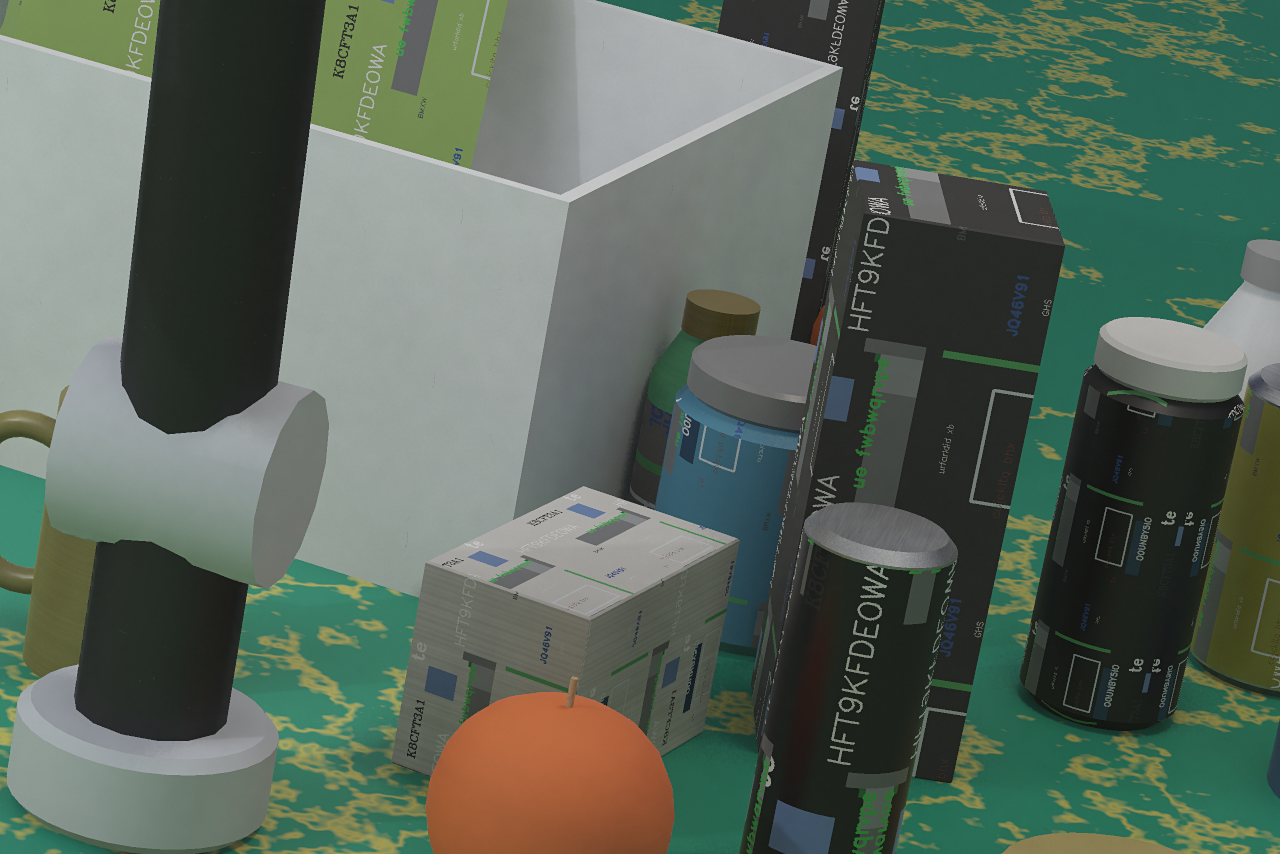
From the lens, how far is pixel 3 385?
1.954m

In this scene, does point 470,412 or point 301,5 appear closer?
point 301,5

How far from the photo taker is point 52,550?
1.752 meters

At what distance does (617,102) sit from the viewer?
214.7 centimetres

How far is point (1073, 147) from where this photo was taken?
273.7cm

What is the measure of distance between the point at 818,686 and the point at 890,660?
0.026 meters

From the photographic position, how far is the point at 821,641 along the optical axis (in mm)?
1657

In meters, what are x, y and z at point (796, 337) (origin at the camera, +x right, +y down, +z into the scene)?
(0.071, -0.041, 2.234)

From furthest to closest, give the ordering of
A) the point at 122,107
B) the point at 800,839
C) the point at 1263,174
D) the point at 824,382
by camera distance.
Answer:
the point at 1263,174 > the point at 122,107 > the point at 824,382 > the point at 800,839

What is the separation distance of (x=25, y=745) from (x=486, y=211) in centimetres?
31.8

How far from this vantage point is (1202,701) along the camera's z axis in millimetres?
1947

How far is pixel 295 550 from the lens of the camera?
1650 millimetres

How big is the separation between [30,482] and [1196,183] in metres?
0.948

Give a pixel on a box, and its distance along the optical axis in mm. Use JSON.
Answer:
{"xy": [924, 396], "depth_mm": 1770}

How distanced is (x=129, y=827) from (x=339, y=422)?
30.7cm

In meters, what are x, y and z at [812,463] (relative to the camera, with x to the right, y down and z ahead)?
(0.062, 0.013, 1.785)

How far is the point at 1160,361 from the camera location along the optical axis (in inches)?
72.86
